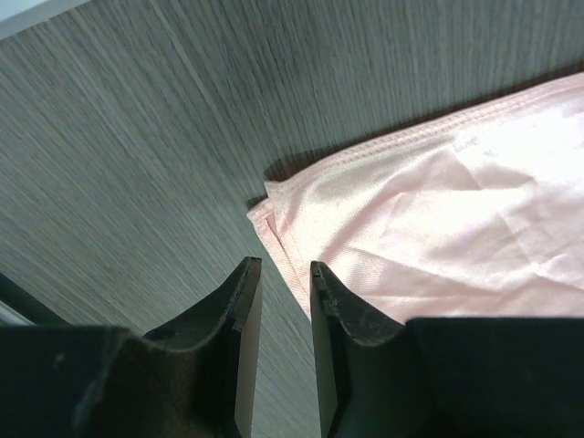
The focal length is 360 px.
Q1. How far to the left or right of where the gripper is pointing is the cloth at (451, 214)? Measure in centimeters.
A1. right by 9.3 cm

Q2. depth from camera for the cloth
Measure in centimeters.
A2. about 20.2 cm

